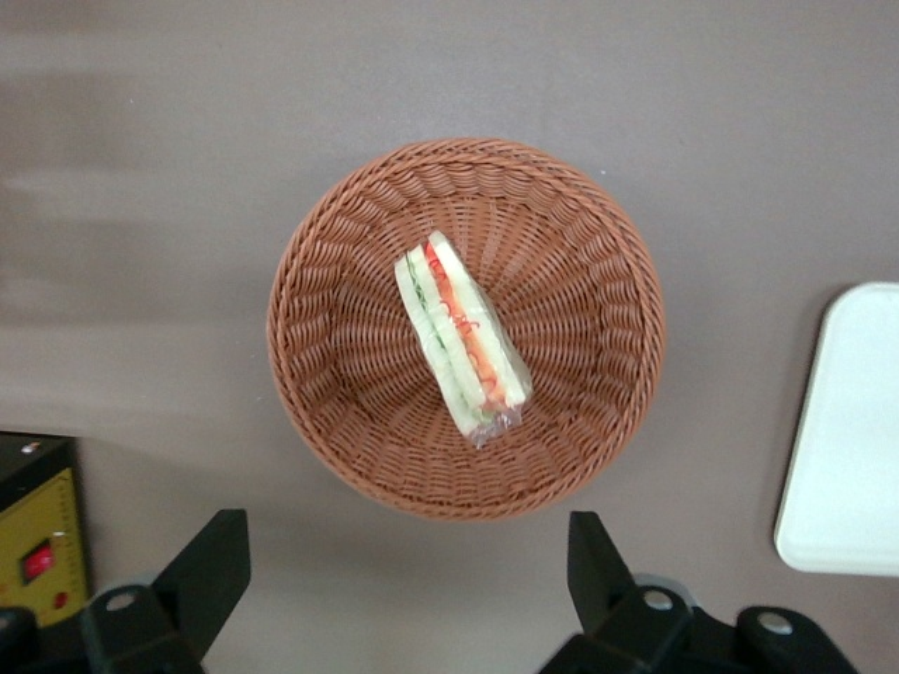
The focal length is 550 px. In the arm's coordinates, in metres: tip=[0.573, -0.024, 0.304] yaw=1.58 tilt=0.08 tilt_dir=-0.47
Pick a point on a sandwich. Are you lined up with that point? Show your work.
Sandwich: pixel (465, 346)
Spot straight below the gripper: (444, 352)
Offset right in the image ≈ 0.014 m
Offset up in the image ≈ 0.004 m
Image right, in the arm's axes = (cos(yaw), sin(yaw)) = (cos(1.58), sin(1.58)) = (-0.009, 1.000)
Image up, in the arm's axes = (-sin(yaw), cos(yaw)) = (-1.000, -0.009)
Move = offset right × image right + offset up × image up = 0.014 × (-0.009, 1.000) + 0.004 × (-1.000, -0.009) = (-0.004, 0.014) m
New position = tip + move = (0.573, -0.024) + (-0.004, 0.014) = (0.569, -0.010) m
Distance to move = √((-0.004)² + 0.014²) = 0.015 m
Lined up (within 0.02 m)? 0.015 < 0.02, so yes
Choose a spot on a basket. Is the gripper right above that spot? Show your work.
Basket: pixel (339, 423)
Spot straight below the gripper: (444, 352)
Offset right in the image ≈ -0.091 m
Offset up in the image ≈ -0.078 m
Image right, in the arm's axes = (cos(yaw), sin(yaw)) = (cos(1.58), sin(1.58)) = (-0.009, 1.000)
Image up, in the arm's axes = (-sin(yaw), cos(yaw)) = (-1.000, -0.009)
Move = offset right × image right + offset up × image up = -0.091 × (-0.009, 1.000) + (-0.078) × (-1.000, -0.009) = (0.079, -0.090) m
New position = tip + move = (0.573, -0.024) + (0.079, -0.090) = (0.652, -0.114) m
Distance to move = √(0.079² + (-0.090)²) = 0.120 m
Lined up (within 0.02 m)? 0.120 ≥ 0.02, so no
